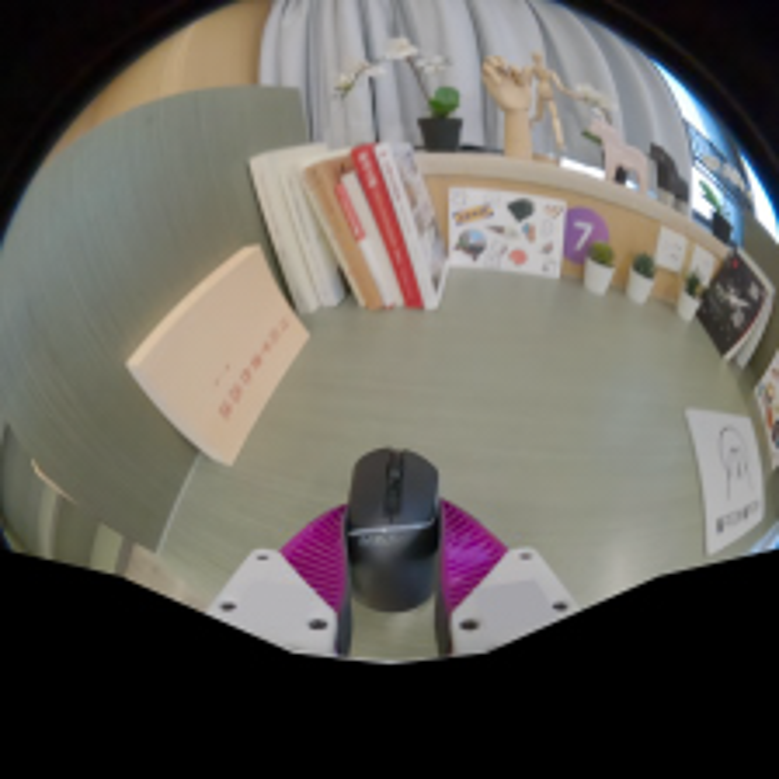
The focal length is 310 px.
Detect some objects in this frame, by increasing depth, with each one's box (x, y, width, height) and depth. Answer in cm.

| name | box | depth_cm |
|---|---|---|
| white paper card | [125, 247, 185, 219] | 26.3 |
| red book | [351, 143, 73, 167] | 28.3 |
| white book | [376, 143, 73, 167] | 32.1 |
| white book | [250, 153, 70, 160] | 35.5 |
| white book | [341, 170, 62, 136] | 36.7 |
| small potted plant | [584, 240, 32, 56] | 39.0 |
| purple round sign | [563, 209, 46, 55] | 39.3 |
| white book | [275, 143, 69, 163] | 42.4 |
| sticker sheet | [449, 188, 118, 90] | 44.6 |

